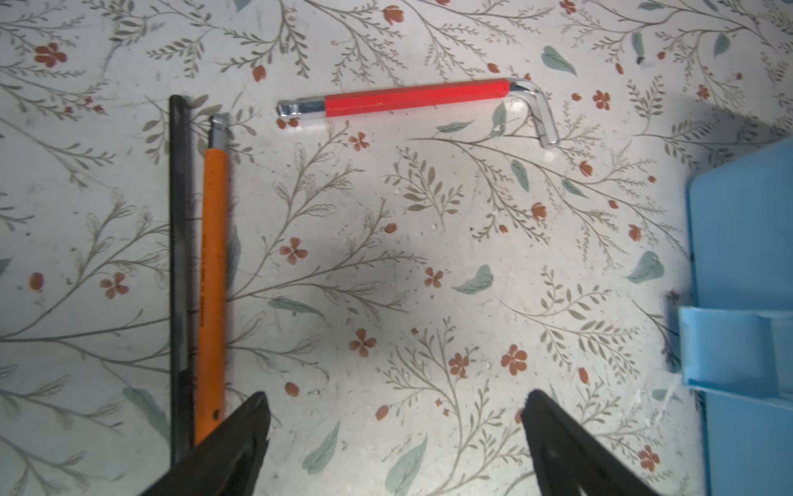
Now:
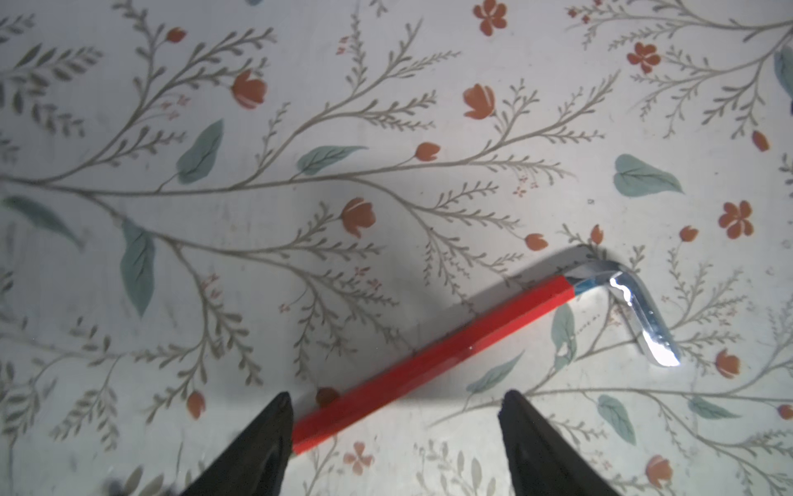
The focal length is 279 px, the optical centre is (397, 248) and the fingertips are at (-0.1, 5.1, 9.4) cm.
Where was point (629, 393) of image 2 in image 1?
[530, 164]
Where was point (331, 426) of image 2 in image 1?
[344, 109]
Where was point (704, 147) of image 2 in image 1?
[591, 60]
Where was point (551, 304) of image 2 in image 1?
[494, 94]
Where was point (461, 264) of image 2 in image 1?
[448, 62]
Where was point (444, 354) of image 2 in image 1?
[425, 96]
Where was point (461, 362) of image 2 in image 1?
[434, 105]
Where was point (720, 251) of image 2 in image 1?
[591, 111]
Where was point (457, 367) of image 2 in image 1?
[432, 109]
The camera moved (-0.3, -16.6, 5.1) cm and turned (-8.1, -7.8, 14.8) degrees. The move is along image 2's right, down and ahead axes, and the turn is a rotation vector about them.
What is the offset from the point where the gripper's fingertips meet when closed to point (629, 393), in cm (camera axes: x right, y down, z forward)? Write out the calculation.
Same point in image 1: (530, 164)
Lens distortion: small
With the camera's turn undone = (530, 164) rotated by (8.1, 7.8, -14.8) degrees = (555, 69)
Parallax in y = 69 − 393 = -324 px
Pixels from centre = 69 − 248 = -179 px
Depth = (focal length × move down − pixels from centre × move ahead) ÷ parallax = (279 × (-16.6) − (-179) × 5.1) ÷ (-324) = (-4631.4 − (-912.9)) ÷ (-324) = -3718.5 ÷ (-324) = 11.5 cm
Right of the camera ≈ 9.6 cm
Down from the camera ≈ 5.6 cm
Offset = (right, down, depth) − fingertips = (9.6, 5.6, 11.5) − (-0.1, 5.1, 9.4) = (9.7, 0.5, 2.1) cm
Would closing now pinch that exact spot? no
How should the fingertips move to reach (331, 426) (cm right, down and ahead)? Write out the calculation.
Same point in image 1: (344, 109)
Lens distortion: small
With the camera's turn undone = (344, 109) rotated by (8.1, 7.8, -14.8) degrees = (339, 76)
Parallax in y = 76 − 426 = -350 px
Pixels from centre = 76 − 248 = -172 px
Depth = (focal length × move down − pixels from centre × move ahead) ÷ parallax = (279 × (-16.6) − (-172) × 5.1) ÷ (-350) = (-4631.4 − (-877.2)) ÷ (-350) = -3754.2 ÷ (-350) = 10.7 cm
Right of the camera ≈ -2.5 cm
Down from the camera ≈ 6.4 cm
Offset = (right, down, depth) − fingertips = (-2.5, 6.4, 10.7) − (-0.1, 5.1, 9.4) = (-2.4, 1.3, 1.3) cm
Would closing now pinch that exact spot? maybe
